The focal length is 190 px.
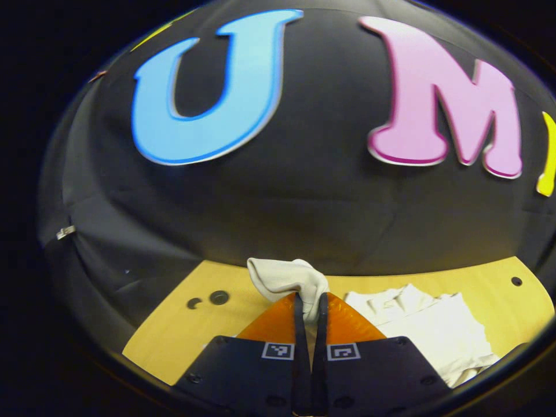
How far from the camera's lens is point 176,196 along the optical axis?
36.2 centimetres

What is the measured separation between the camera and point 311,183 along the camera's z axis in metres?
0.263

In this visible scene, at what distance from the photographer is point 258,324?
0.085m

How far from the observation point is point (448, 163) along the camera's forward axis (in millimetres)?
171

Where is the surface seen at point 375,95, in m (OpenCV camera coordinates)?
(0.107, -0.158, 0.162)

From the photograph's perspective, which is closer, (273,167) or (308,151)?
(308,151)

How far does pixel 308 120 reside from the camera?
0.209m

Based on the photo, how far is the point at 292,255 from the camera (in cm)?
38.3

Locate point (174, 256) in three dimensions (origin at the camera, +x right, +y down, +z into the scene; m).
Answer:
(-0.347, 0.169, 0.521)

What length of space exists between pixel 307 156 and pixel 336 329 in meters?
0.225

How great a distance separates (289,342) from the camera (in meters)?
0.065

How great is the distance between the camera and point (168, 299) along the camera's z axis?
0.369m

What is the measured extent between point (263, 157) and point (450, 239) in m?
0.383

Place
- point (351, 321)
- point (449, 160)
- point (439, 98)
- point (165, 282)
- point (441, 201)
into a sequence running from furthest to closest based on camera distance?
point (165, 282)
point (441, 201)
point (449, 160)
point (439, 98)
point (351, 321)

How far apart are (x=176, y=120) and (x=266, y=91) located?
0.161 m

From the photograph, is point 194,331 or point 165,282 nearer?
point 194,331

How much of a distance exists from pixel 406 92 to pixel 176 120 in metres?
0.337
